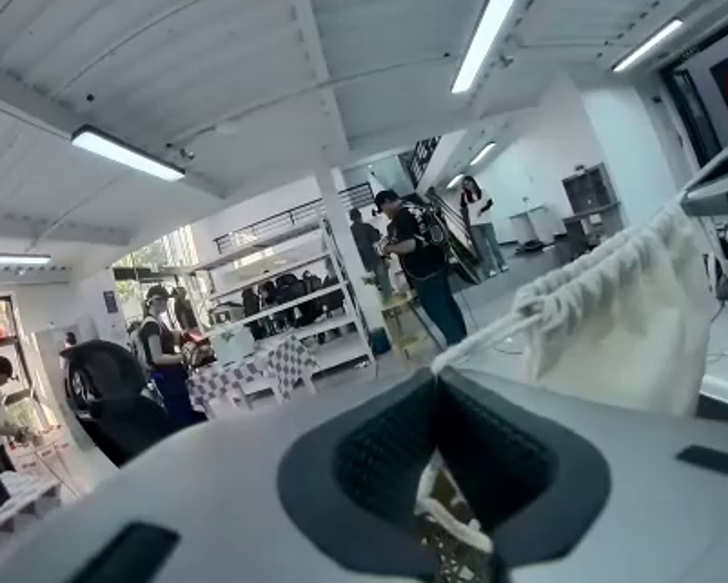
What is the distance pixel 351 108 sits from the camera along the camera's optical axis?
270.8cm

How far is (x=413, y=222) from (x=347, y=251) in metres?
1.686

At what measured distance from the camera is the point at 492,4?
102.7cm

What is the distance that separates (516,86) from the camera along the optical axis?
8.984ft

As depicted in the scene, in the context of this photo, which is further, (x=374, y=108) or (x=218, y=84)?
(x=374, y=108)

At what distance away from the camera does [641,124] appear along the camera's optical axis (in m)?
2.273

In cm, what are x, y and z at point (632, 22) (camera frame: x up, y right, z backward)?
(323.0, 314.2, -124.9)

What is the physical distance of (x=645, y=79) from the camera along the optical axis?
2117 mm

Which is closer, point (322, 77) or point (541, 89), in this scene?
point (322, 77)

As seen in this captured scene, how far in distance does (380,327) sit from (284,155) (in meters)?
2.593

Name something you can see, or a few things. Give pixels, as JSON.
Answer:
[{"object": "white drawstring", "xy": [480, 336]}]

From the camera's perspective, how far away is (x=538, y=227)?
13.896 ft

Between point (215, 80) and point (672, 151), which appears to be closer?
point (215, 80)

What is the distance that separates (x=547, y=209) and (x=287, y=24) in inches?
191.51

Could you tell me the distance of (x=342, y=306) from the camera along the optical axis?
12.976 ft

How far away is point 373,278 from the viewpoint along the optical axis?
2715 millimetres

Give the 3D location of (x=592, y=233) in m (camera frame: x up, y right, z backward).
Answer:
(0.729, 3.273, -3.006)

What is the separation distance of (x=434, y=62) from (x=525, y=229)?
11.957 ft
